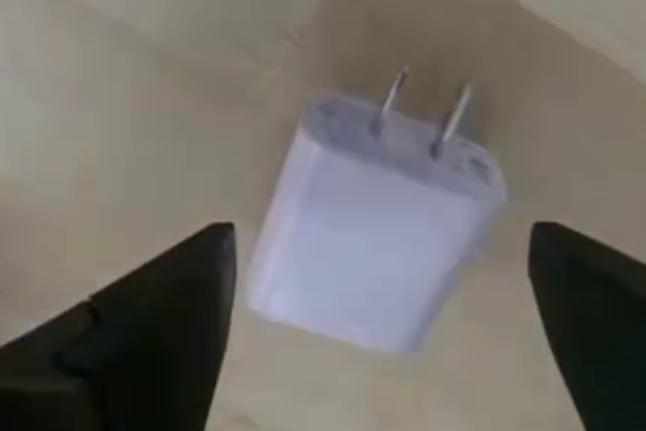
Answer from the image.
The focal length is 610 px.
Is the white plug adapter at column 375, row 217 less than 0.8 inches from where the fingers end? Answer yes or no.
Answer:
Yes
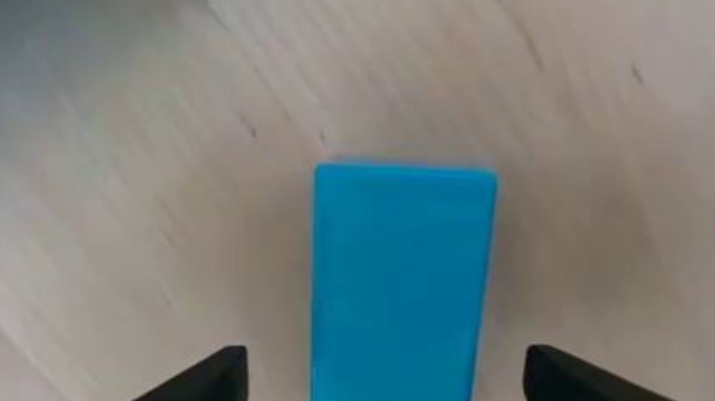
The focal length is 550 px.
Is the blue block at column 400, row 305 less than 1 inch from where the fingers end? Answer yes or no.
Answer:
Yes
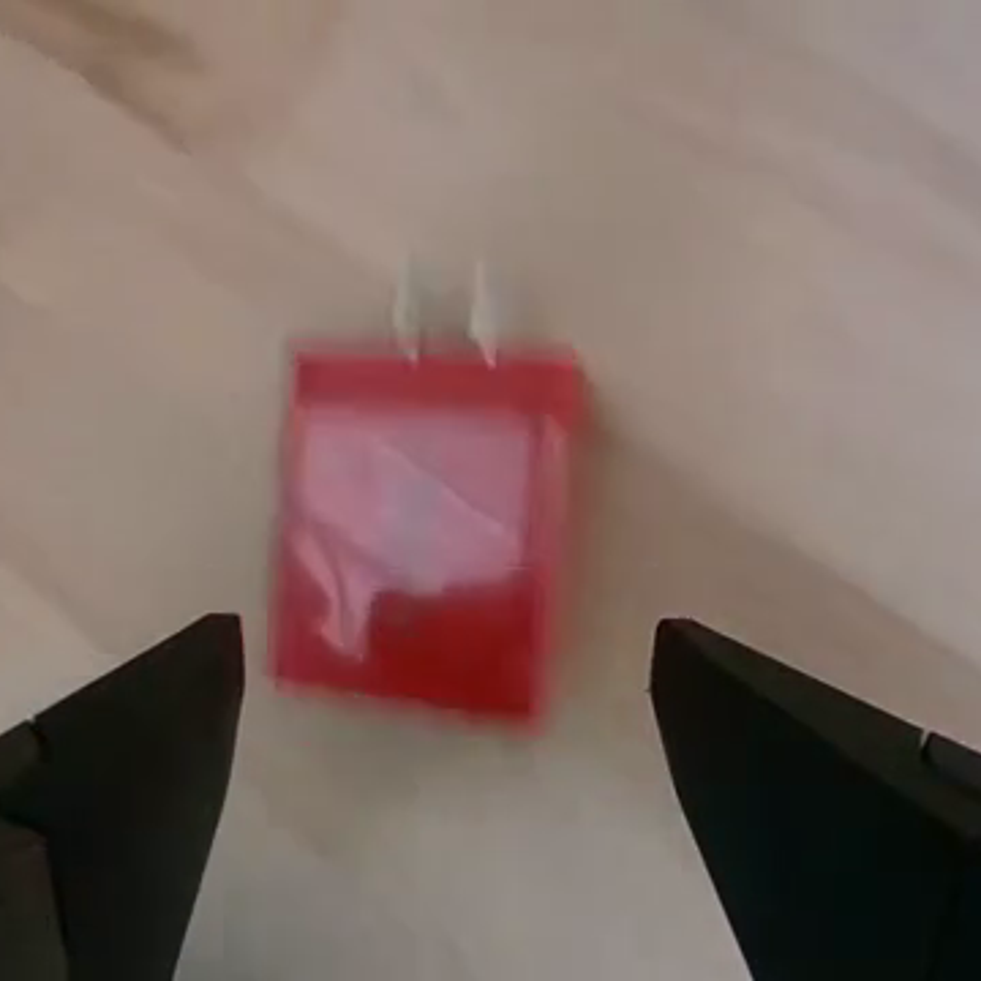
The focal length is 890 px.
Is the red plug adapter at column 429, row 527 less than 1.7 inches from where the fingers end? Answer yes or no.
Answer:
Yes
